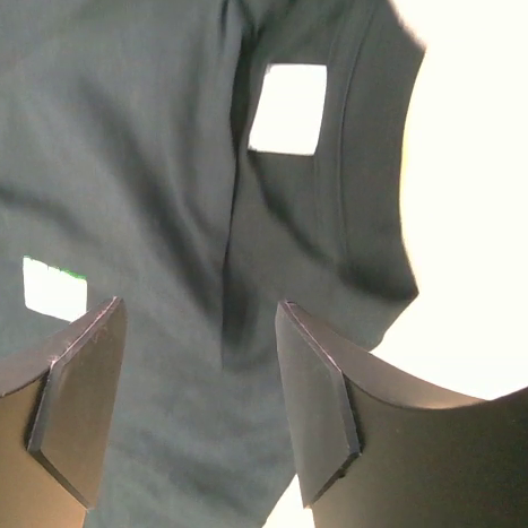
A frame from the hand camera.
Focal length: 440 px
- If the camera were level and pointing due north, would the black cloth seen at column 62, row 126 be toward the east or west?
- West
- Is the black cloth seen at column 62, row 126 closer to the image's left edge than to its right edge?
- Yes
